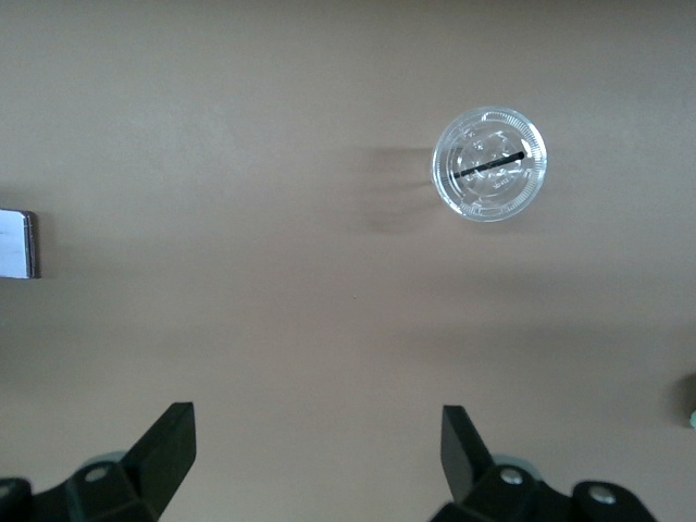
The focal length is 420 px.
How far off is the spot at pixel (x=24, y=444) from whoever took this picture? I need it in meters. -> 0.587 meters
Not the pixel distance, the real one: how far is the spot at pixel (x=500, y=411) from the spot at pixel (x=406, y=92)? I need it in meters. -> 0.422 meters
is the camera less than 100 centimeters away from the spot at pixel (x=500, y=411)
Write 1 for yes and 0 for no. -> 1
